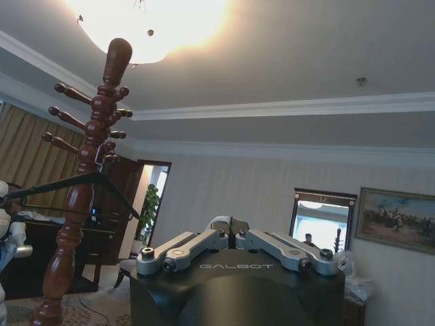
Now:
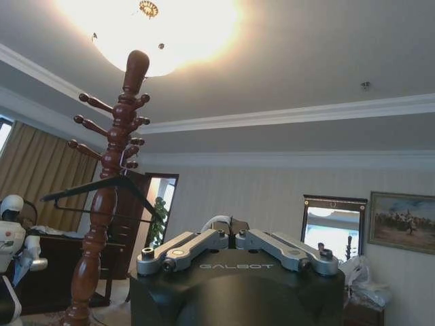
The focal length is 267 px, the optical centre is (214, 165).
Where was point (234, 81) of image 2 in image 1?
[228, 70]
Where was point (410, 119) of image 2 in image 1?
[403, 117]
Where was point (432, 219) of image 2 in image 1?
[419, 217]
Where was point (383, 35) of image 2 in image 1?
[380, 30]
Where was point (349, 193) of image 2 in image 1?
[340, 188]
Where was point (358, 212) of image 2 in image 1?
[347, 207]
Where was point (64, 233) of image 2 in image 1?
[53, 219]
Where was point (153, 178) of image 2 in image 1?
[145, 165]
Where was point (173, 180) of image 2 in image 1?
[166, 167]
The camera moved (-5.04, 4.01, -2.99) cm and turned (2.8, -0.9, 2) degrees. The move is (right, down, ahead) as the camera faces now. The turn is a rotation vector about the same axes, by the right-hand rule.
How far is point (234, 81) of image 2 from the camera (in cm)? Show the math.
Match in image 1: (228, 70)
Lens distortion: small
Without the rotation = (228, 70) rotated by (-2.8, 0.9, -2) degrees = (229, 84)
Disparity in x = 229 − 234 = -5 px, too small to triangulate
Estimated depth ≈ 257.3 cm
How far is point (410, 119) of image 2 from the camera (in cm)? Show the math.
Match in image 1: (403, 117)
Lens distortion: small
Without the rotation = (403, 117) rotated by (-2.8, 0.9, -2) degrees = (406, 123)
Disparity in x = 406 − 410 = -4 px, too small to triangulate
Estimated depth ≈ 237.0 cm
